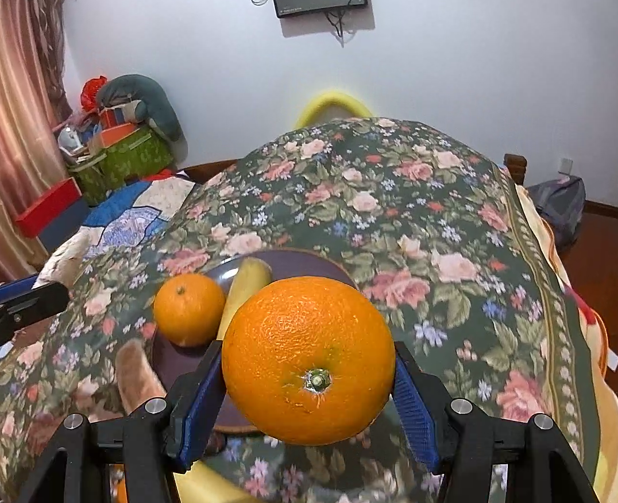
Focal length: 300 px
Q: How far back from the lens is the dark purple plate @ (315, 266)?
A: The camera's distance to the dark purple plate @ (315, 266) comes out to 28.8 centimetres.
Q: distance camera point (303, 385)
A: From the lens, point (303, 385) is about 8.1 centimetres away.
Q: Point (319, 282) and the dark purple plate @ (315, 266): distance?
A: Between point (319, 282) and the dark purple plate @ (315, 266), the distance is 18.5 centimetres.
